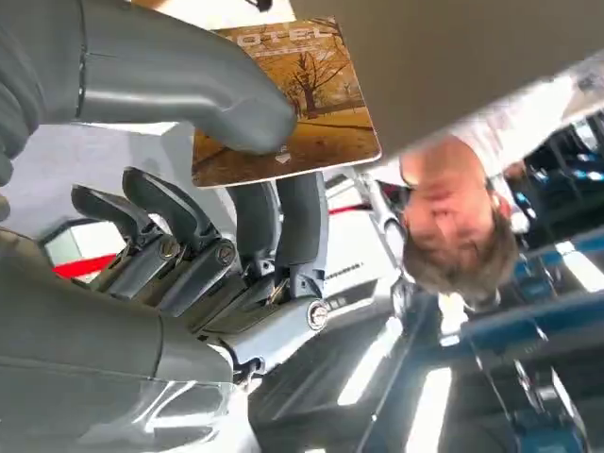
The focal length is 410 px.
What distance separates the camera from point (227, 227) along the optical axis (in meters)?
1.543

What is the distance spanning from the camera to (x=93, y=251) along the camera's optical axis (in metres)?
3.186

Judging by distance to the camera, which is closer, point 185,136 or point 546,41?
point 546,41

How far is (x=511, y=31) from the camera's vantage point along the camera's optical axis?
0.833 feet

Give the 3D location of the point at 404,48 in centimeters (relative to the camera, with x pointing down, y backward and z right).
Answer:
(-12.3, -28.4, 7.0)

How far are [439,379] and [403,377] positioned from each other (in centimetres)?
41.8

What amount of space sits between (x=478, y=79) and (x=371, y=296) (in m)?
6.157

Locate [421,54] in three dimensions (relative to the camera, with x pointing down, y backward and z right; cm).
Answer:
(-11.6, -27.8, 8.0)

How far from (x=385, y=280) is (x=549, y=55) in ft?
19.889

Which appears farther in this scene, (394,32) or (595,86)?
(595,86)

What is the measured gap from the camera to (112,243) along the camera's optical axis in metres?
3.350

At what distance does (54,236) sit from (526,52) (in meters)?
3.611

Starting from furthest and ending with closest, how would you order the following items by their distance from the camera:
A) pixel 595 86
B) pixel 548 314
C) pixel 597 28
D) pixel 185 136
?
pixel 548 314, pixel 595 86, pixel 185 136, pixel 597 28

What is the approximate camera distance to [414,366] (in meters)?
4.123

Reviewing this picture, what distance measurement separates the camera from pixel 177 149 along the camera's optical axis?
1531 mm

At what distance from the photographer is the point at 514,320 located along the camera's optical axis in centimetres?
371.8

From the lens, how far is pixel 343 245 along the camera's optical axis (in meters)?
6.252
